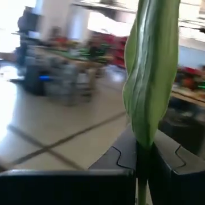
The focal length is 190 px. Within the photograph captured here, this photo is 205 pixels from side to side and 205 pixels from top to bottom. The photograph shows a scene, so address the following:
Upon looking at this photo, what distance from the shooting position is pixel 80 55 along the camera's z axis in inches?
143.60

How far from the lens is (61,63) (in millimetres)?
3534

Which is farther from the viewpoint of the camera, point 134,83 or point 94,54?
point 94,54

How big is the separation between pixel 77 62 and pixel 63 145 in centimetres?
159.7

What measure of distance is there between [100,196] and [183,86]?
3.113 metres

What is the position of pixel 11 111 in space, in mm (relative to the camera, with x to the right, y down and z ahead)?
(-1272, 131, 2772)

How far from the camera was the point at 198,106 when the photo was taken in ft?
8.670

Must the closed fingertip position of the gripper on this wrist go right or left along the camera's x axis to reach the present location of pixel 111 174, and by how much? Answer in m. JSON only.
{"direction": "left", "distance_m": 0.022}

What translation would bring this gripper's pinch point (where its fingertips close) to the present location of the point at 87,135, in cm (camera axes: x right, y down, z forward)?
(-21.2, 42.4, 244.9)

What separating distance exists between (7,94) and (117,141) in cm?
365.5

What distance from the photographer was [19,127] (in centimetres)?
240.0

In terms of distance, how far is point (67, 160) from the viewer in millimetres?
1974

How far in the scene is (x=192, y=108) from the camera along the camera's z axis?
271.9 centimetres

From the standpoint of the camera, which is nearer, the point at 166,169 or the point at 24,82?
the point at 166,169

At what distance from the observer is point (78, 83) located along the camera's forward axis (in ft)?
11.485

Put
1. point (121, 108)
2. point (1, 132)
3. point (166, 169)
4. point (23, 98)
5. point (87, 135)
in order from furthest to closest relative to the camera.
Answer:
point (121, 108) > point (23, 98) > point (87, 135) > point (1, 132) > point (166, 169)

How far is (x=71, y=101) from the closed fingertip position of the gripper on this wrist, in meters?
3.432

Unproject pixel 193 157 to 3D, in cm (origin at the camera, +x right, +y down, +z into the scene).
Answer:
(3.2, 2.0, 6.3)

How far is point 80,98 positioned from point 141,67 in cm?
368.6

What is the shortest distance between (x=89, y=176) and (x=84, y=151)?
7.342ft

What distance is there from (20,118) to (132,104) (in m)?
2.779

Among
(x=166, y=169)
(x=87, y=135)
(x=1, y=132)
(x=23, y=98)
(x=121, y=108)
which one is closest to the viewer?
(x=166, y=169)

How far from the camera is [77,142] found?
2342 millimetres

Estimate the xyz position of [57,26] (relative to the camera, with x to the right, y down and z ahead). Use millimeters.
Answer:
(-898, -1552, 3892)

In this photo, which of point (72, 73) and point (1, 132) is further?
point (72, 73)

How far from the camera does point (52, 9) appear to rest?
3.770 metres

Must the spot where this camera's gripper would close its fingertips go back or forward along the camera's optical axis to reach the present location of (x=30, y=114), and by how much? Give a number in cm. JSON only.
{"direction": "forward", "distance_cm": 270.2}
